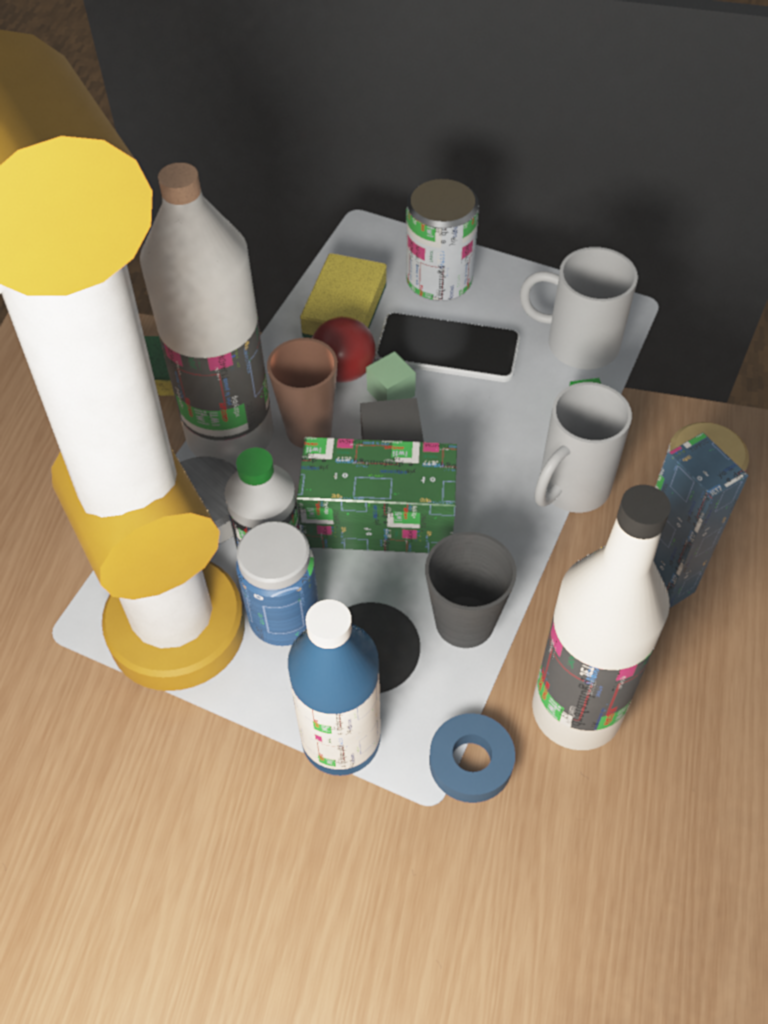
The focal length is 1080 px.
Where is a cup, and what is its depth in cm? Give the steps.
Location: (304, 372)
Endpoints: (276, 399), (335, 382)
Size in pixels = √((335 − 276)² + (399 − 382)²) = 61 px
Real size ≈ 5.8 cm
Depth = focal length × real size / size in pixels = 1080 × 5.8 / 61 = 102.7 cm
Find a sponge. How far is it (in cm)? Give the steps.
Location: (344, 292)
Endpoints: (313, 288), (374, 312)
Size in pixels = √((374 − 313)² + (312 − 288)²) = 66 px
Real size ≈ 7.1 cm
Depth = focal length × real size / size in pixels = 1080 × 7.1 / 66 = 116.2 cm
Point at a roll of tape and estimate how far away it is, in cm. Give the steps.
Location: (460, 778)
Endpoints: (472, 713), (472, 802)
Size in pixels = 802 − 713 = 89 px
Real size ≈ 7.2 cm
Depth = focal length × real size / size in pixels = 1080 × 7.2 / 89 = 87.4 cm
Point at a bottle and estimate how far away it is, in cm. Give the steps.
Location: (206, 320)
Endpoints: (157, 326), (254, 301)
Size in pixels = √((254 − 157)² + (326 − 301)²) = 100 px
Real size ≈ 8.4 cm
Depth = focal length × real size / size in pixels = 1080 × 8.4 / 100 = 90.7 cm
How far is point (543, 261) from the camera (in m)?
1.42
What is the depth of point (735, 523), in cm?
101.5
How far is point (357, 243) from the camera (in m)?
1.23
